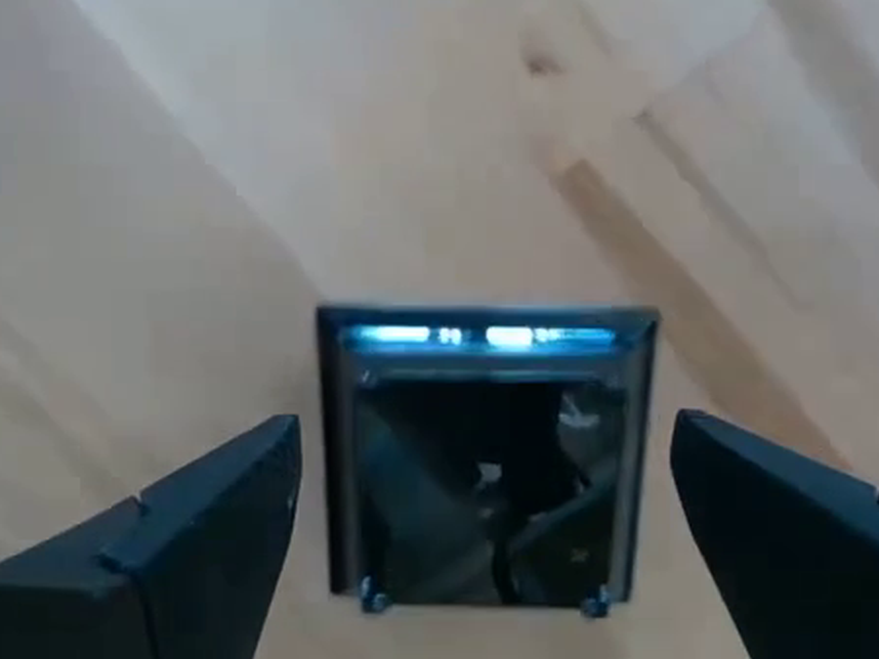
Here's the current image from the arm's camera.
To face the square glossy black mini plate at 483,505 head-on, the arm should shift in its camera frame down.
